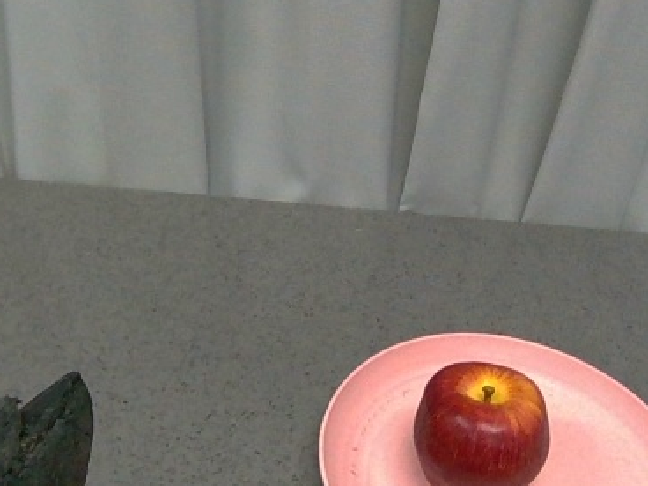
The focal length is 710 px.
further back: the point at 228,219 or the point at 217,328 ... The point at 228,219.
the apple z-depth ... 15 inches.
depth reading for the point at 103,257 ... 25 inches.
